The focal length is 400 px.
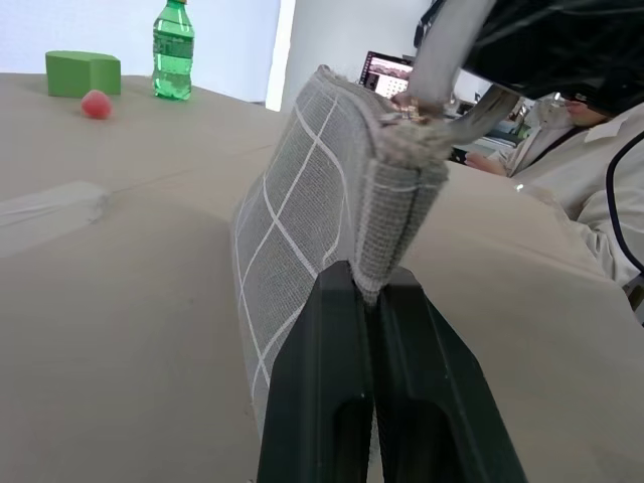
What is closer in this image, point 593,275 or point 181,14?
point 593,275

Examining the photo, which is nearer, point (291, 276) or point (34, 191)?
point (291, 276)

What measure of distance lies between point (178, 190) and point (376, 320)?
29.3cm

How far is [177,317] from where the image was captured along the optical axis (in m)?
0.190

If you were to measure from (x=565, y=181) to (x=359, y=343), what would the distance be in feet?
3.232

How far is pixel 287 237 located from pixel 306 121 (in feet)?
0.171

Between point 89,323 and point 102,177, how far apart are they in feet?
0.606

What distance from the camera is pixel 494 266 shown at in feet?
1.071

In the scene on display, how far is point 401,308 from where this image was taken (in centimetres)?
6.9

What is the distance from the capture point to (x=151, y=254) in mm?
236

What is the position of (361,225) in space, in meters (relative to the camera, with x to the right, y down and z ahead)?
(0.007, -0.003, 0.069)

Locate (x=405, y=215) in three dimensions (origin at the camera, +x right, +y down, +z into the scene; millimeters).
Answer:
(13, -5, 66)

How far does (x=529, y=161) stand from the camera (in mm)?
1024

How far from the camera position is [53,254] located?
217 millimetres

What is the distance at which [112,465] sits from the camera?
0.122 m

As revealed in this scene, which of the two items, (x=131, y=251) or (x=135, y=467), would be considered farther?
(x=131, y=251)

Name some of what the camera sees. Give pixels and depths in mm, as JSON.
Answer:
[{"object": "grey plaid pouch", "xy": [313, 231], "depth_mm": 136}]

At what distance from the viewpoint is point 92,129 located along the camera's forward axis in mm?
429
